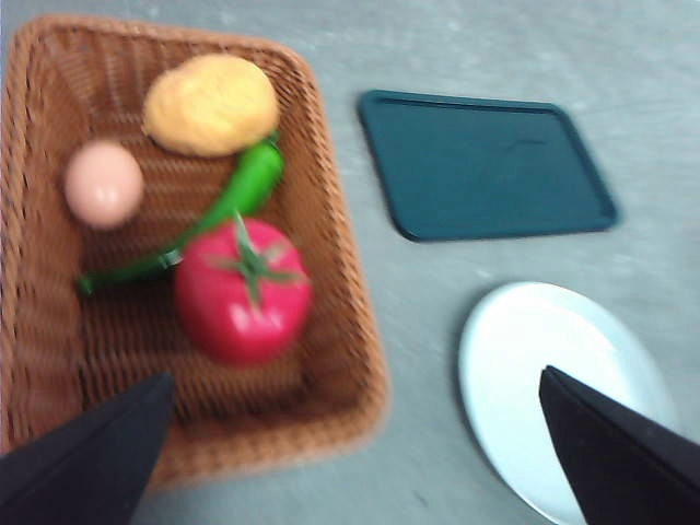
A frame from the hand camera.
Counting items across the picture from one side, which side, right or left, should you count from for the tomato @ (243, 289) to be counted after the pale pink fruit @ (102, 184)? left
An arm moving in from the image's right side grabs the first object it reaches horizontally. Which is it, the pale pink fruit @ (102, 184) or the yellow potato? the yellow potato
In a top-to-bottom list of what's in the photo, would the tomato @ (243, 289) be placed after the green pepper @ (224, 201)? yes
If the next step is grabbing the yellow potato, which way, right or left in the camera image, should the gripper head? left
